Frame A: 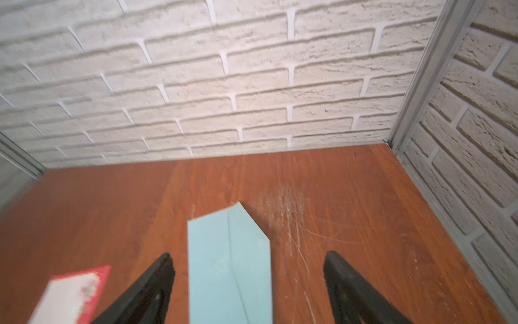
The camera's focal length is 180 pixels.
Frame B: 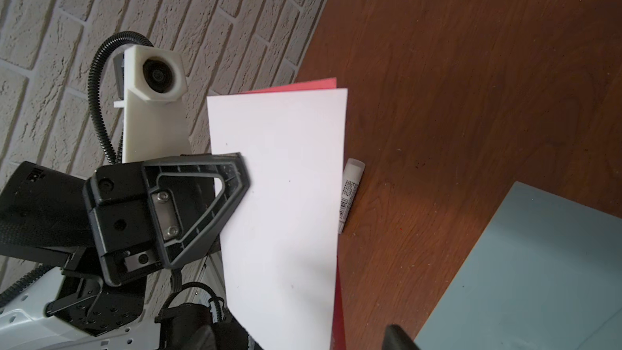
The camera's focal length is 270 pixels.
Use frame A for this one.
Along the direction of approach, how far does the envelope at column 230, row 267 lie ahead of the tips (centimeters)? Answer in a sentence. The gripper's remaining advance to be level with the envelope at column 230, row 267 is 16cm.
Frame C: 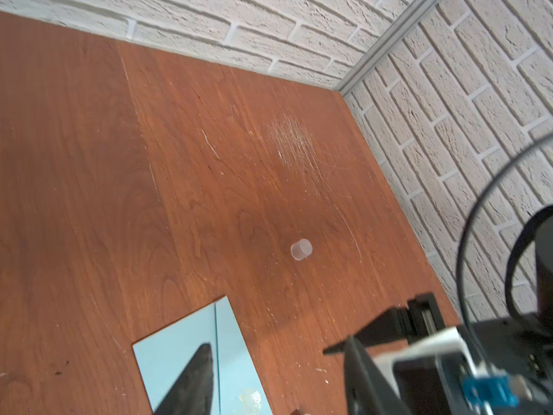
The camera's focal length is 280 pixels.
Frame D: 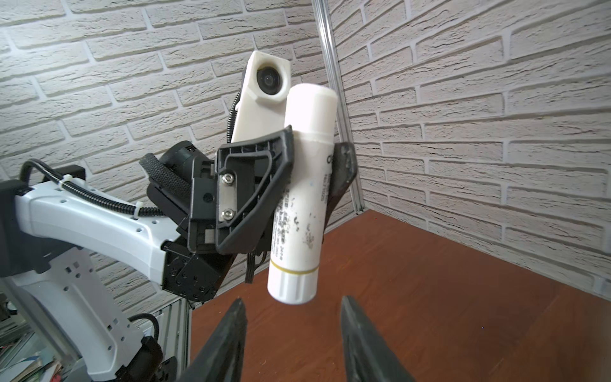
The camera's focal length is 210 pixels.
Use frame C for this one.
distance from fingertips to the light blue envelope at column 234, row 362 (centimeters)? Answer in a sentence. Measured from the fingertips, the light blue envelope at column 234, row 362 is 27cm away.
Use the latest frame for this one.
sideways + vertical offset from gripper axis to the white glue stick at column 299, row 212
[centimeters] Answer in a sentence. For the TCP to aim directly at the white glue stick at column 299, row 212, the required in-plane correction is 0cm right and 4cm up.
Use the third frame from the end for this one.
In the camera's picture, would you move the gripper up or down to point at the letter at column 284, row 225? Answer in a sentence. To point right at the letter at column 284, row 225, the image-frame shift for the gripper is up.
